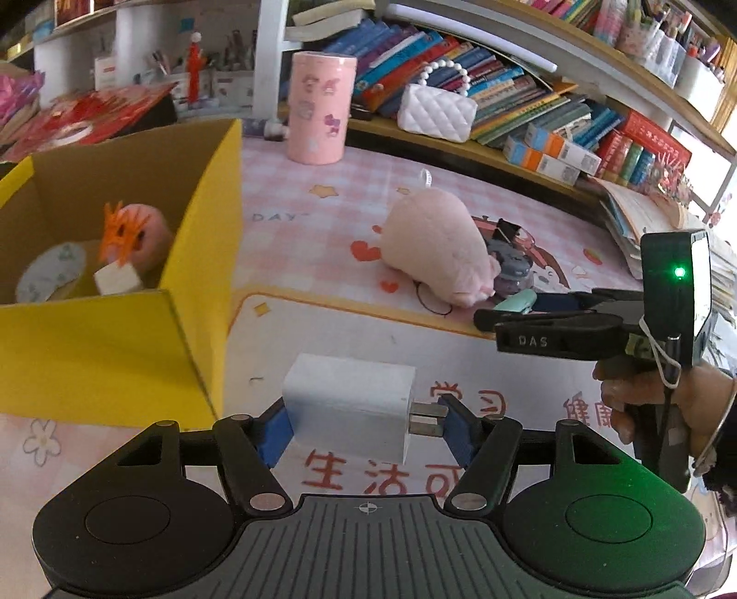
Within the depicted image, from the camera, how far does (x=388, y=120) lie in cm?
55.2

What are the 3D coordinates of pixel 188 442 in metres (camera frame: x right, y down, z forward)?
(-0.051, 0.035, 0.082)

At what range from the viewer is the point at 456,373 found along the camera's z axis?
259 millimetres

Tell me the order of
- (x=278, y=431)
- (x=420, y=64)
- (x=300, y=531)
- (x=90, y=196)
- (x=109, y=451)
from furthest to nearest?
(x=420, y=64), (x=90, y=196), (x=109, y=451), (x=278, y=431), (x=300, y=531)

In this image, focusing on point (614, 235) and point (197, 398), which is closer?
point (197, 398)

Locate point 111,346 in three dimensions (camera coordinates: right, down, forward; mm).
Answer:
(-113, 13, 119)

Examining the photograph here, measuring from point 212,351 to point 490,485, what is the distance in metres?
0.17

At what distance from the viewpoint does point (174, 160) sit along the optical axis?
0.25m

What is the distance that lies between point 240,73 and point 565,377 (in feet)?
2.67

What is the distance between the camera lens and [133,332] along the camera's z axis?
11.6cm

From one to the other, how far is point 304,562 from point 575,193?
0.69 m

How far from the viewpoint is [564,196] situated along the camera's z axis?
556 mm

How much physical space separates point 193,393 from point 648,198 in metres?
0.74

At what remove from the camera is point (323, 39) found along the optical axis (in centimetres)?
47.3

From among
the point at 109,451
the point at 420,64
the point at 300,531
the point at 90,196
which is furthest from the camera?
the point at 420,64

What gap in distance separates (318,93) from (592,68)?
613 millimetres

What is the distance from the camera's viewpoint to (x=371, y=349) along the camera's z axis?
260 millimetres

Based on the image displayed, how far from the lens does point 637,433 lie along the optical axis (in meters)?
0.17

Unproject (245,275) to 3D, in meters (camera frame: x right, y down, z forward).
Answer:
(-0.110, -0.038, 0.289)

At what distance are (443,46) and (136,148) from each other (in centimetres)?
52.4

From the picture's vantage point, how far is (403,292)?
0.31m

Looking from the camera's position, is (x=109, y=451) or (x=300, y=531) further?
(x=109, y=451)

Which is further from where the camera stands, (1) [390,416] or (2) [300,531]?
(1) [390,416]
